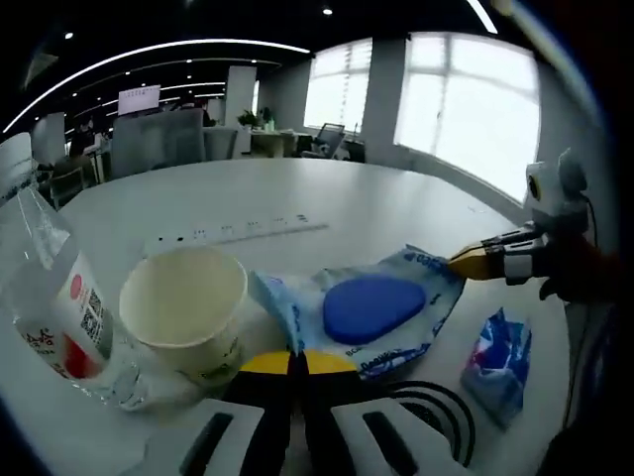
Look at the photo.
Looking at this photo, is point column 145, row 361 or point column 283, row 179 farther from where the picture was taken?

Point column 283, row 179.

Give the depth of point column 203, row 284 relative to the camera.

119 mm.

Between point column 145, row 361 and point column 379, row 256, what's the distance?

296 mm.

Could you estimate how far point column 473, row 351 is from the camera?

149 mm.

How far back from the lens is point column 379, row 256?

271 mm.

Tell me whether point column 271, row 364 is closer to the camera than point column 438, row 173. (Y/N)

Y.

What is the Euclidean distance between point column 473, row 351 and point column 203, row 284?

251 mm.

